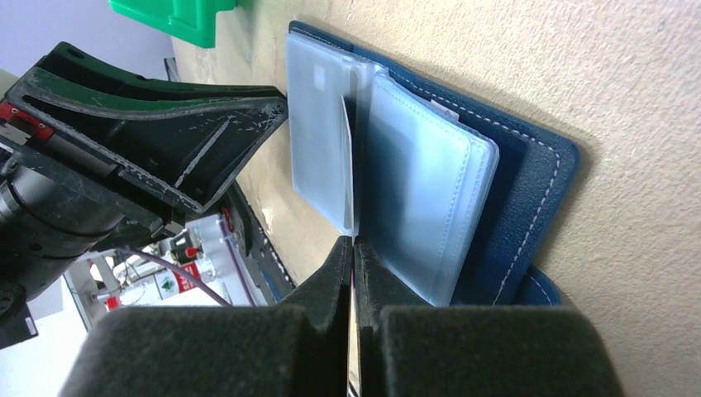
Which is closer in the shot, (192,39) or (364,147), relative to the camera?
(364,147)

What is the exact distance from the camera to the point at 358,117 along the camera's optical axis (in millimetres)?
147

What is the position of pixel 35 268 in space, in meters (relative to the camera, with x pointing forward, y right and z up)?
(0.206, -0.186, -0.037)

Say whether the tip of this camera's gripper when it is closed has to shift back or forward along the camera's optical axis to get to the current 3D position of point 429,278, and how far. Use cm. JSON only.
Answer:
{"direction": "back", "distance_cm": 1.9}

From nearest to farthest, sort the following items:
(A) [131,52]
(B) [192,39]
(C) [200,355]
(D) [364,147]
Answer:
(C) [200,355] < (D) [364,147] < (B) [192,39] < (A) [131,52]

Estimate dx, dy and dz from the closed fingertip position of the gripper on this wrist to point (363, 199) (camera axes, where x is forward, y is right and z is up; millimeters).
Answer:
(8, 4, 17)

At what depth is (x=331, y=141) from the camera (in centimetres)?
17.2

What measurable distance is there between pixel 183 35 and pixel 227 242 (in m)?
0.371

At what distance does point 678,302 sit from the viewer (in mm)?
80

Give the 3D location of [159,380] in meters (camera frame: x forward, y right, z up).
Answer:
(0.031, -0.017, -0.015)

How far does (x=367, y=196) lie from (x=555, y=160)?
0.079 meters

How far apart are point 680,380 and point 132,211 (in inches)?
9.02

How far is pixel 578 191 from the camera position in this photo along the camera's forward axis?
92 millimetres

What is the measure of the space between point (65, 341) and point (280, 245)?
243.1cm

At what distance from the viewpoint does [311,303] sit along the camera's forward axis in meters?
0.079

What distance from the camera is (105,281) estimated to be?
3.769 ft

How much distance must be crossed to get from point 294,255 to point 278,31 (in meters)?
0.183

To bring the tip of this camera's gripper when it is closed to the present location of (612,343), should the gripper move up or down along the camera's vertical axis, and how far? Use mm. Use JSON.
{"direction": "down", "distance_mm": 22}

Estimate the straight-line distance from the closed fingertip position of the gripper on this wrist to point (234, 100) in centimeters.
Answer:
11.2

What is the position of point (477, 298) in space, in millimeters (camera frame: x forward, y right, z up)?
(124, 42, -32)

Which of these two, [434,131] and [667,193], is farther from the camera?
[434,131]

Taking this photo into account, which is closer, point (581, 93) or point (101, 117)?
point (581, 93)

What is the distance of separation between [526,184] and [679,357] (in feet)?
0.173

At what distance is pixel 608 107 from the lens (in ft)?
0.264

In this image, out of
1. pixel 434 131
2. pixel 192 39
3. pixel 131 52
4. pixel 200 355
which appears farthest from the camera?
pixel 131 52

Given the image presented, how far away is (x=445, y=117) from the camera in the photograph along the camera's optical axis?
108 mm

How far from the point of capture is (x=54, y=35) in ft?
1.676
